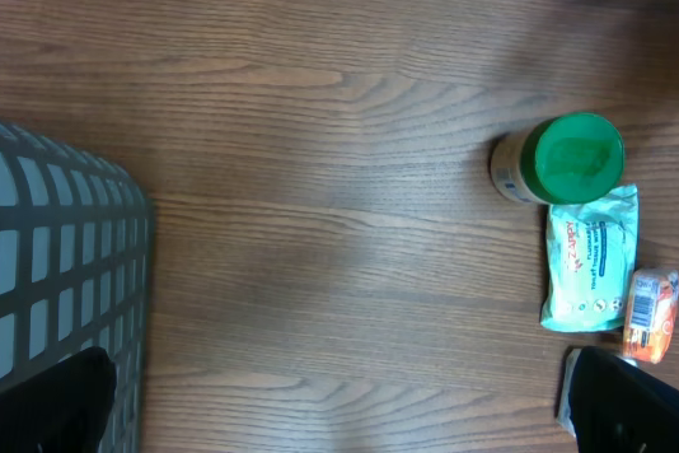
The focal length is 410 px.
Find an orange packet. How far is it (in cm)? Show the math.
Pixel: (655, 281)
Edge pixels: (644, 360), (658, 268)
Size in pixels = √((658 - 644)² + (360 - 268)²) = 93 px
Actual size ≈ 8.1 cm
Depth = focal length · actual size / size in pixels = 410 · 8.1 / 93 = 35.7 cm
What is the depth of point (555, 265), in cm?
36.3
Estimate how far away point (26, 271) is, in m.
0.182
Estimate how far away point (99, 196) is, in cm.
25.6
